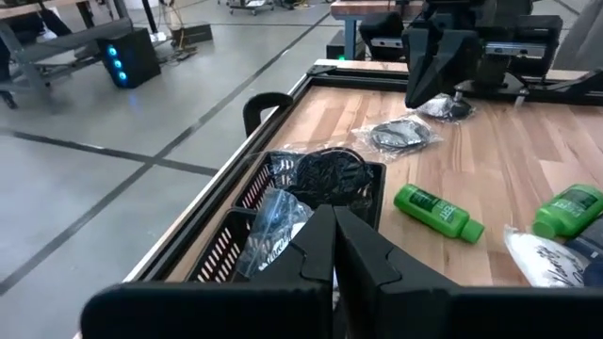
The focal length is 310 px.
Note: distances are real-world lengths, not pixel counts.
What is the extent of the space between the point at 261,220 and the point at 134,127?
9.270 ft

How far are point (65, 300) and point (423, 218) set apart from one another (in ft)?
5.260

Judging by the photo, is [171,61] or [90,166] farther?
[171,61]

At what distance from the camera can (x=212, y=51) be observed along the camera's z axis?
440.3cm

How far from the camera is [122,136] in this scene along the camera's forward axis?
101.39 inches

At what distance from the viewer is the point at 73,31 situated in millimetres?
3579

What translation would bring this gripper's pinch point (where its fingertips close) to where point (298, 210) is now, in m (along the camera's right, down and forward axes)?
(-0.015, 0.019, 0.192)

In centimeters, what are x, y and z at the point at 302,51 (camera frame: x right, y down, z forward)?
(-0.7, -161.4, 408.4)

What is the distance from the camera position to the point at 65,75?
390.4 cm

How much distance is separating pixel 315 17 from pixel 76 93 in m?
3.829

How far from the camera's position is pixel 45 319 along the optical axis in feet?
4.088

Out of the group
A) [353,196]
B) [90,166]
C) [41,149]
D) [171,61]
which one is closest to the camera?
[353,196]

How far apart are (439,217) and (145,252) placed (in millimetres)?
1553

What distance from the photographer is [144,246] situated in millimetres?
1559

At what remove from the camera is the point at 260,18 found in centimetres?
551.3

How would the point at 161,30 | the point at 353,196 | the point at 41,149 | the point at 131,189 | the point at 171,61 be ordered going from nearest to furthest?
the point at 353,196
the point at 131,189
the point at 41,149
the point at 171,61
the point at 161,30

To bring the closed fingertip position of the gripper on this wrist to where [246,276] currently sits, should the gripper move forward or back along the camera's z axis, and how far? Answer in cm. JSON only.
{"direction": "forward", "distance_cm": 21.1}

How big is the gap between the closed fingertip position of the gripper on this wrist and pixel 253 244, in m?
0.225

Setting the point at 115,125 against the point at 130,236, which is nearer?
the point at 130,236

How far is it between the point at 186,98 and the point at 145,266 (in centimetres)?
312.3

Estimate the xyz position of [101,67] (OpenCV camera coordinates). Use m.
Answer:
(-2.793, -1.441, 4.171)

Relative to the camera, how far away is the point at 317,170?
368mm

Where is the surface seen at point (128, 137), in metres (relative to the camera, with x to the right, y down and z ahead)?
(-1.464, -0.282, 2.538)

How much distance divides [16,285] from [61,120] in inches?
82.06

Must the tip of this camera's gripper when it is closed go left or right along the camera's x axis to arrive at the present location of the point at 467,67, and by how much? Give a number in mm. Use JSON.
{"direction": "right", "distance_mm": 151}

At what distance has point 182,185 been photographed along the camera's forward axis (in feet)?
6.460

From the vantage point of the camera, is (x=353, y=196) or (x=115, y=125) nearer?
(x=353, y=196)
